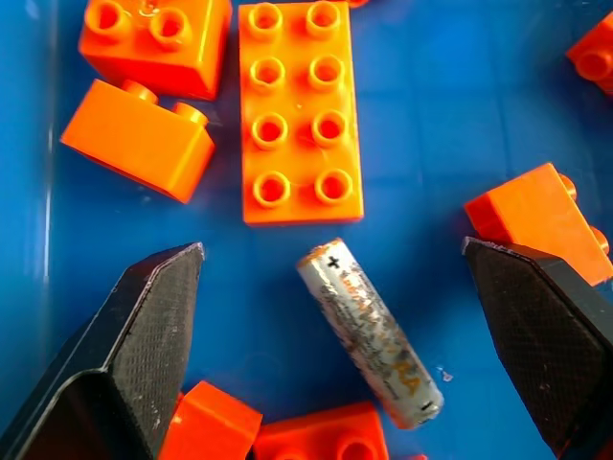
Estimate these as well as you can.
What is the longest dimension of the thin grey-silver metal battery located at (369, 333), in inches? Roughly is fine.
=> 2 in
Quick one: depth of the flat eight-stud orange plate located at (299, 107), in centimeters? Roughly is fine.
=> 9 cm
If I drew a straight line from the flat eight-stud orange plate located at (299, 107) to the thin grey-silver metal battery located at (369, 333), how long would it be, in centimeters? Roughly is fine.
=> 6 cm
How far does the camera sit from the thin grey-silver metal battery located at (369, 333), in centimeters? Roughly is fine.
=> 9 cm
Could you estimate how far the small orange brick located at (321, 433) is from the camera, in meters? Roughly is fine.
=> 0.09 m
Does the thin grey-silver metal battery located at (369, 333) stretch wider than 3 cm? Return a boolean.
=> False
